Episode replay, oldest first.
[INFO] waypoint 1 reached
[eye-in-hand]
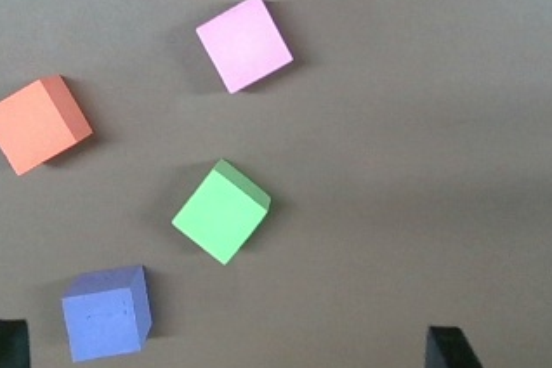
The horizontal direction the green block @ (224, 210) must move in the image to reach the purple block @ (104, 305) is left.
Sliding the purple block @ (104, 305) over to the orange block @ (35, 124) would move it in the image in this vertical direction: up.
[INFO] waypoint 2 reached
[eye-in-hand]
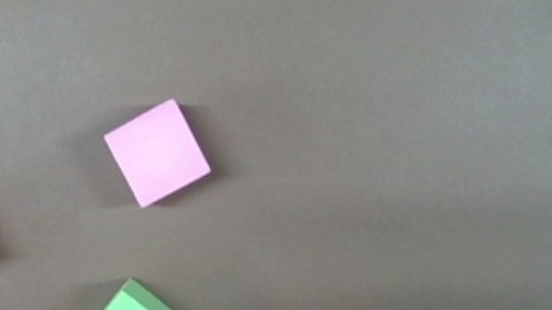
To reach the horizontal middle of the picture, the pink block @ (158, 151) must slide right.
